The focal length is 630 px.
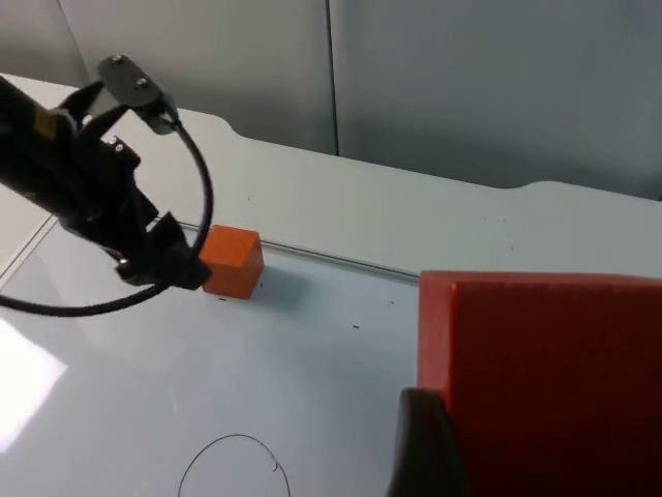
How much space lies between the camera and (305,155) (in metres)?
0.785

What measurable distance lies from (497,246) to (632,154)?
0.623 ft

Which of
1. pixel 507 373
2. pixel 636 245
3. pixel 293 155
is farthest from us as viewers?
pixel 293 155

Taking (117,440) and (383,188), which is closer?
(117,440)

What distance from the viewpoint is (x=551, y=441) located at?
104 millimetres

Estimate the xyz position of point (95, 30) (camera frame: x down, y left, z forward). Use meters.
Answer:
(-0.322, 0.320, 0.869)

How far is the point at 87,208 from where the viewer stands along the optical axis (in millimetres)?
417

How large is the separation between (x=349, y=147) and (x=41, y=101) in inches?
17.00

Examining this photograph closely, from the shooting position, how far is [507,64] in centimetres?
67.1

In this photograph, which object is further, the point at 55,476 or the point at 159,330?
the point at 159,330

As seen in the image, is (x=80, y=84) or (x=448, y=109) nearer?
(x=448, y=109)

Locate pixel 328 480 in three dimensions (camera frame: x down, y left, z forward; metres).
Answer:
(0.173, 0.002, 0.511)

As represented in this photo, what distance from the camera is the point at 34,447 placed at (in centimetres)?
54.4

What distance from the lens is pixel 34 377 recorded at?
589mm

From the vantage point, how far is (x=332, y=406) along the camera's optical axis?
55.3 cm

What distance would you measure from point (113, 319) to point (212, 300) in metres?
0.098

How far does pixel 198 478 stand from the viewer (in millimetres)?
518

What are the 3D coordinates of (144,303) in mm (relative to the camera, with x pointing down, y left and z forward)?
(38, 187, 637)

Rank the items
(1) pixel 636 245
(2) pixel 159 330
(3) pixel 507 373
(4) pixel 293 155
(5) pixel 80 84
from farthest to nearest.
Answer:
(5) pixel 80 84
(4) pixel 293 155
(1) pixel 636 245
(2) pixel 159 330
(3) pixel 507 373

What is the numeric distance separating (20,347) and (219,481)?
24.9cm

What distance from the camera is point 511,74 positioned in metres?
0.677

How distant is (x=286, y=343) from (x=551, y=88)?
15.31 inches

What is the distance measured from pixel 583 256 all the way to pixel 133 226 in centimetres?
46.0
